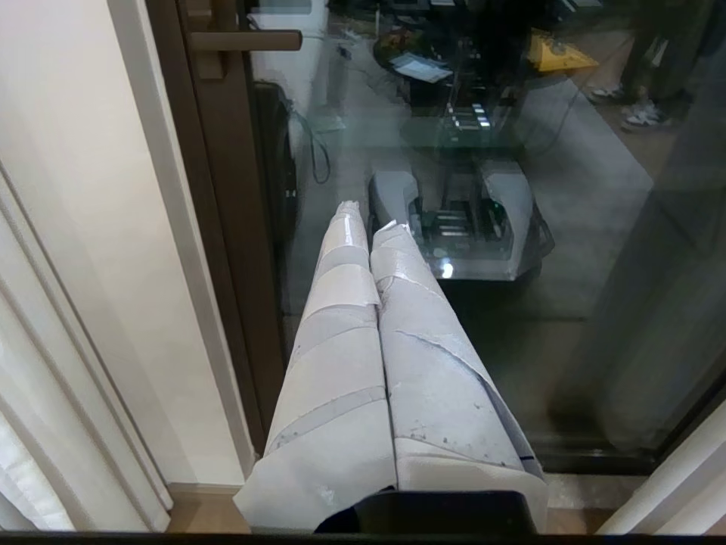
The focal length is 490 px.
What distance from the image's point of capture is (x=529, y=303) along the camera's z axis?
90.2cm

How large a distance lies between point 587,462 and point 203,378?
39.10 inches

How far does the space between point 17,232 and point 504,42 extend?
0.635 m

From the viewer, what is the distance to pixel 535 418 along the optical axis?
1188mm

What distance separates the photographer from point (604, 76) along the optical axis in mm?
615

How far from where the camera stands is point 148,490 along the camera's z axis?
103.8 cm

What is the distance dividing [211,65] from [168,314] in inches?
15.12

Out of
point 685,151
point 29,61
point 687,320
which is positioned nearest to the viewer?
point 29,61

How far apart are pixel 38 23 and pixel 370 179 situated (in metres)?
0.430

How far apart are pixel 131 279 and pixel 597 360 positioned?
89.5 cm

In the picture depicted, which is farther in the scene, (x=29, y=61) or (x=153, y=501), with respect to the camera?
(x=153, y=501)

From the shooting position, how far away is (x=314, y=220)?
0.771 m

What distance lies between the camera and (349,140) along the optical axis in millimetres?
673

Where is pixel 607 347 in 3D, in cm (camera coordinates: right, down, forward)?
(47.5, 14.8, 99.5)

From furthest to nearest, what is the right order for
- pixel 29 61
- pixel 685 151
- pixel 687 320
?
pixel 687 320
pixel 685 151
pixel 29 61

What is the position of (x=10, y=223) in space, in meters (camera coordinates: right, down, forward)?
(-0.436, -0.060, 0.572)

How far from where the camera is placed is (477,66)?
1.980ft

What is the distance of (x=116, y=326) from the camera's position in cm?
77.0

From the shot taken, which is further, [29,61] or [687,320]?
[687,320]

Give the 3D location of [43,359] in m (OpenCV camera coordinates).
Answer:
(-0.454, 0.124, 0.658)

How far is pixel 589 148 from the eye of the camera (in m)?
0.684

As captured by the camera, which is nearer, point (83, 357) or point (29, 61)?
point (29, 61)

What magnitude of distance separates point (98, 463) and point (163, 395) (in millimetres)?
161
